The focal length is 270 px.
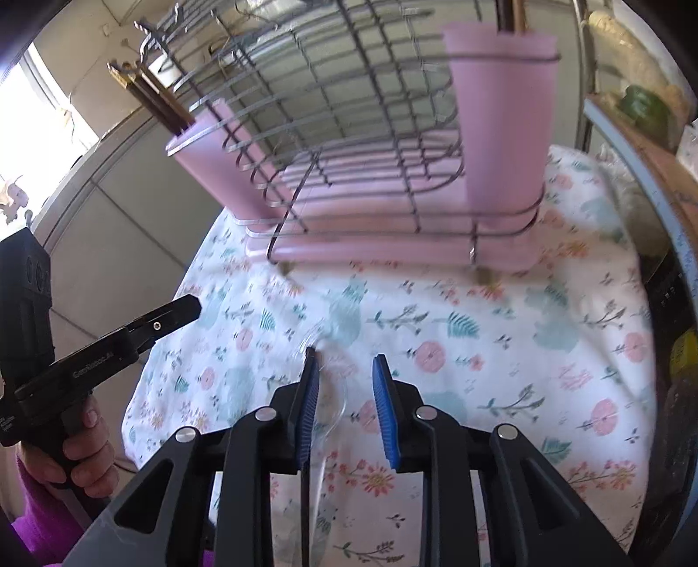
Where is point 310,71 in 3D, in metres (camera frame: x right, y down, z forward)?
(-0.138, -0.845, 0.742)

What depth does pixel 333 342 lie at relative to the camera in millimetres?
206

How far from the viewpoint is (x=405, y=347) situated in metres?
0.18

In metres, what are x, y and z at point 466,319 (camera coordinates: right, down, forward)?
(0.084, 0.016, 0.177)

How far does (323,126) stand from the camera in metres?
0.98

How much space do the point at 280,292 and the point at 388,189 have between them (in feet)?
0.45

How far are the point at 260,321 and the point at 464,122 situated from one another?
0.741 feet

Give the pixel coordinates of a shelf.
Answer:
(655,183)

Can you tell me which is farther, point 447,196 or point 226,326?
point 226,326

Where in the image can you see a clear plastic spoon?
[331, 392]

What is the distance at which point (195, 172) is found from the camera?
0.589 ft

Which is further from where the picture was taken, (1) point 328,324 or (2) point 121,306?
(2) point 121,306

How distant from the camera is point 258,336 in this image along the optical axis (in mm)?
235

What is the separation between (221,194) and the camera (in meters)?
0.20

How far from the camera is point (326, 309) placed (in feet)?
0.73

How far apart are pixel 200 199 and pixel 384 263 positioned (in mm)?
904

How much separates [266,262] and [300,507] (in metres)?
0.21

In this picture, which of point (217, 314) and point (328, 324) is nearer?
point (328, 324)

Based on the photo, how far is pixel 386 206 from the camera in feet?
0.68
